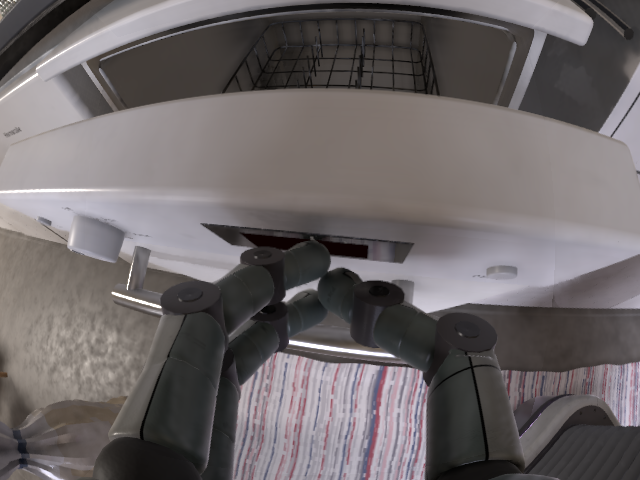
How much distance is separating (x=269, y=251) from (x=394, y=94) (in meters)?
0.074

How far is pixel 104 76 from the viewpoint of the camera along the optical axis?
0.234 meters

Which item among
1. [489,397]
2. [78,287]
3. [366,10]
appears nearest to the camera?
[489,397]

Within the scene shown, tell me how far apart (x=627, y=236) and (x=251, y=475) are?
0.926 metres

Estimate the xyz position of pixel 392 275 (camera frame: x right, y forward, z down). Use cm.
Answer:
(4.9, 19.9, 2.4)

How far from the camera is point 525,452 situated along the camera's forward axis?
0.405 m

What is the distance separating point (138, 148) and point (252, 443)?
0.844 metres

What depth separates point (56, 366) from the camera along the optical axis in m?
0.828

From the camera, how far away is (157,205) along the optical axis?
0.107 metres

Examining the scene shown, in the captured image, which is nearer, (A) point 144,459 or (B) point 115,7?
(A) point 144,459

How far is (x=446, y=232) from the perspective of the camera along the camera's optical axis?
0.302ft

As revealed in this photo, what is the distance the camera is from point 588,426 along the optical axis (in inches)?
13.74

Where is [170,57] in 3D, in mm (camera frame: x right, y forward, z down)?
(-209, 329, -255)

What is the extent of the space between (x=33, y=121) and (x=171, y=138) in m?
0.432

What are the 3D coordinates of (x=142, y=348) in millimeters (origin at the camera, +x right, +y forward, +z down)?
(-601, 845, 367)

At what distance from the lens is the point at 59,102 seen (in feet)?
0.817

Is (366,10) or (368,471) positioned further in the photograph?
(368,471)

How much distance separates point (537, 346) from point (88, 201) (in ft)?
3.385

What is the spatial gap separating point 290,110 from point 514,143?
0.083 meters

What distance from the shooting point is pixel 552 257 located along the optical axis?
9.8cm

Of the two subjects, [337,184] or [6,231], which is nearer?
[337,184]

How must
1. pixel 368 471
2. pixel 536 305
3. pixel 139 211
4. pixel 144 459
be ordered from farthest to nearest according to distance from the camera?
pixel 536 305, pixel 368 471, pixel 139 211, pixel 144 459

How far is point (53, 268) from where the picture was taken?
104.8 cm
